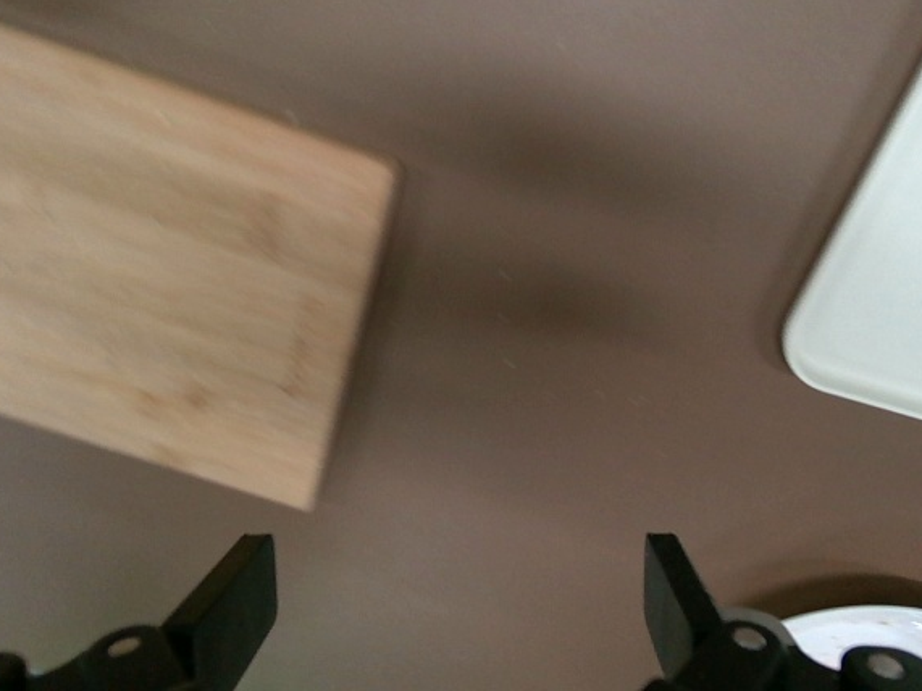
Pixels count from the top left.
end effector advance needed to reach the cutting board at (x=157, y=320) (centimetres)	19.4
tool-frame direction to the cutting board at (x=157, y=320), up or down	up
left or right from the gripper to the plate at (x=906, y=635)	right
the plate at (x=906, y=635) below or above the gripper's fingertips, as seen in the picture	below
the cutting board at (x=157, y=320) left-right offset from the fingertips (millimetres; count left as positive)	186
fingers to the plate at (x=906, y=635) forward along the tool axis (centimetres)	22.6
